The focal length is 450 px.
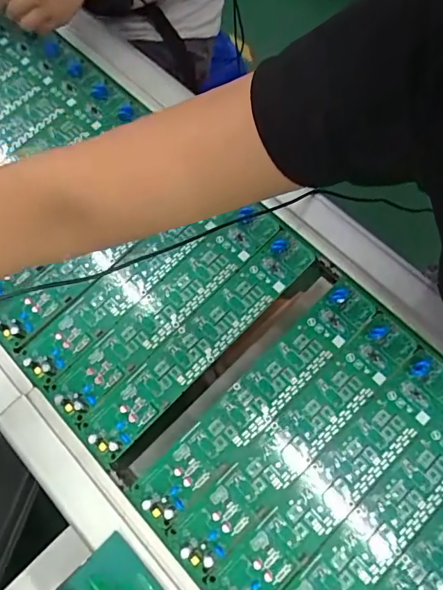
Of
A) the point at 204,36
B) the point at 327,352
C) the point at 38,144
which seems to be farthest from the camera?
the point at 204,36

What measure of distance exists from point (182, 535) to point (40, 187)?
11.92 inches

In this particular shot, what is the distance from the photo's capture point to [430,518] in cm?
37.3

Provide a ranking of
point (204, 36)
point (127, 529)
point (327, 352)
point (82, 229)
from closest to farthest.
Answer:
point (82, 229), point (127, 529), point (327, 352), point (204, 36)

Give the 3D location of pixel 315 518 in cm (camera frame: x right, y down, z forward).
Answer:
(7.9, 18.7, 37.8)

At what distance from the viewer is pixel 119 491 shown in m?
0.393

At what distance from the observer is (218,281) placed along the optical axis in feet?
1.483

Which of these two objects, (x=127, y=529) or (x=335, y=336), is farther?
(x=335, y=336)

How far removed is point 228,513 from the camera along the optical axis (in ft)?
1.262

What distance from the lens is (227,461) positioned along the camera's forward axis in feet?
1.307

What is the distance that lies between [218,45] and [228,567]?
80.1 centimetres

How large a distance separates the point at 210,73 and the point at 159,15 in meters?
0.158

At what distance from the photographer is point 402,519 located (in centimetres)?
37.4

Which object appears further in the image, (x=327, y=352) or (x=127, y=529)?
(x=327, y=352)

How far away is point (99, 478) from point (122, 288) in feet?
0.588

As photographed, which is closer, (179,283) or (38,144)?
(179,283)

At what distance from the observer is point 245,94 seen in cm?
24.5

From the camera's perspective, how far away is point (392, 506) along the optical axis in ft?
1.240

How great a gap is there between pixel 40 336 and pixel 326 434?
0.289m

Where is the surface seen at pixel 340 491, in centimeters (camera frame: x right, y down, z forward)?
(10.2, 16.8, 38.4)

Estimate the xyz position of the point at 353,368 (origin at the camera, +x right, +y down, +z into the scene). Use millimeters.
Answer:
(122, 68, 416)

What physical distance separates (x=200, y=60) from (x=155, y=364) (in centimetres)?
59.6

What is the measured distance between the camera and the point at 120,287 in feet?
1.500
